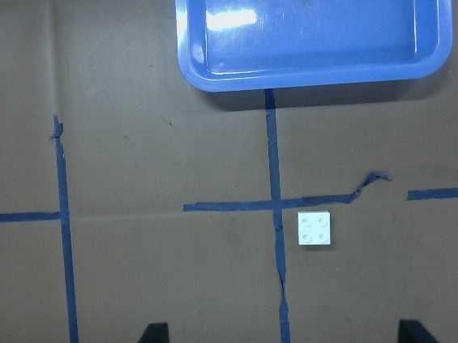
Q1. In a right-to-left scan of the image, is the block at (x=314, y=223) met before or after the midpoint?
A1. Before

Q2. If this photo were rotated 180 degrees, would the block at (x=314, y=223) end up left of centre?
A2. Yes

